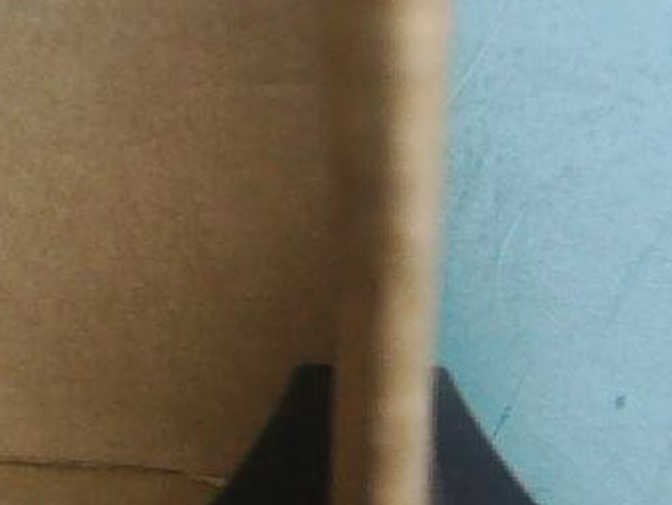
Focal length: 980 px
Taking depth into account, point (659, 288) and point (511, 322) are 2 inches apart.
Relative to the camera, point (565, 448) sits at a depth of 13 inches.
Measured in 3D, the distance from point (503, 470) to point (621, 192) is 9 inches.
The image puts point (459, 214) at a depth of 13 inches.
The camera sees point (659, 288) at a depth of 13 inches.
